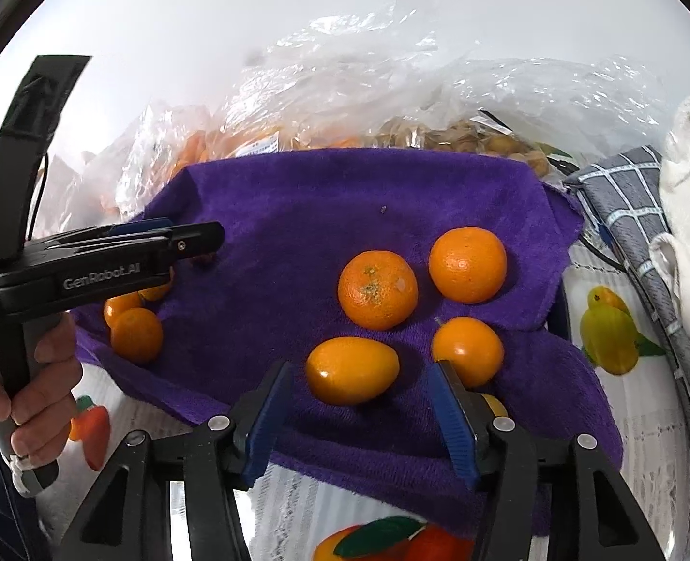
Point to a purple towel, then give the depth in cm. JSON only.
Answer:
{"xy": [336, 202], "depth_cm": 23.1}

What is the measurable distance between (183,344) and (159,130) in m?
0.274

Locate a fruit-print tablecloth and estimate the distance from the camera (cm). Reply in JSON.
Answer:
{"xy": [607, 338], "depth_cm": 12.5}

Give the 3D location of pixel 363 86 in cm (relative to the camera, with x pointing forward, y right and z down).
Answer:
(23.1, 1.4, -17.7)

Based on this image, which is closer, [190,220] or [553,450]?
[553,450]

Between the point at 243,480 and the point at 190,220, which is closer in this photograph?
the point at 243,480

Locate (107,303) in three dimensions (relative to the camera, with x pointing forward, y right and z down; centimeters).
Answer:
(17.7, -18.6, 1.6)

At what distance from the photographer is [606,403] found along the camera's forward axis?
0.077m

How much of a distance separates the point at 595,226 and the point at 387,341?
19.1 cm

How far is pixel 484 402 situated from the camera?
0.263 feet

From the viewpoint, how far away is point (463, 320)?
0.402 ft

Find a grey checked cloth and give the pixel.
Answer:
(646, 231)

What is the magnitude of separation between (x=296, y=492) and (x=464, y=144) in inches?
10.37

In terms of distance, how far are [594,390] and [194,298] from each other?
0.786 ft

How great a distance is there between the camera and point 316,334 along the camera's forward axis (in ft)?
0.532

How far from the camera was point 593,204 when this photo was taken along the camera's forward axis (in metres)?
0.157

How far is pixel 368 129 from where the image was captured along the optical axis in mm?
227

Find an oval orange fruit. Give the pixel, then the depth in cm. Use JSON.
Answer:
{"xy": [353, 370], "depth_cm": 11.8}

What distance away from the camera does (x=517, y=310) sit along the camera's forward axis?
0.445 feet

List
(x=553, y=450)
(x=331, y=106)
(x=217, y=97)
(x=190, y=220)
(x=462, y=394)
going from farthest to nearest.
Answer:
(x=217, y=97) → (x=190, y=220) → (x=331, y=106) → (x=462, y=394) → (x=553, y=450)

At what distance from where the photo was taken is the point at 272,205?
0.802ft
